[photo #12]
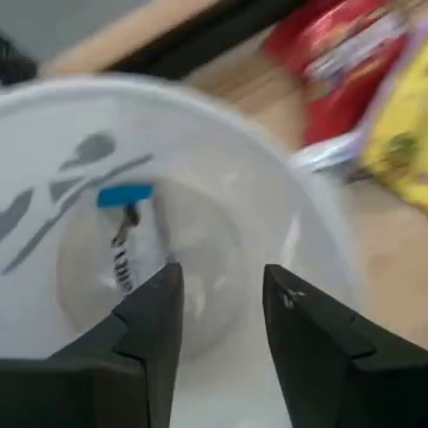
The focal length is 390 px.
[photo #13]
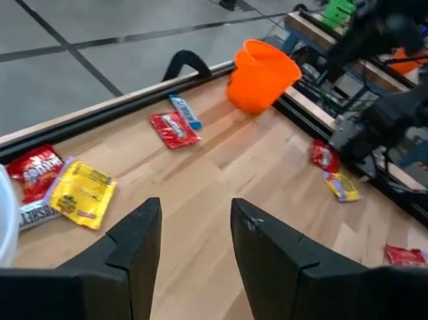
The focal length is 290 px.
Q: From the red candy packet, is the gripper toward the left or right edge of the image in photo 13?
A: right
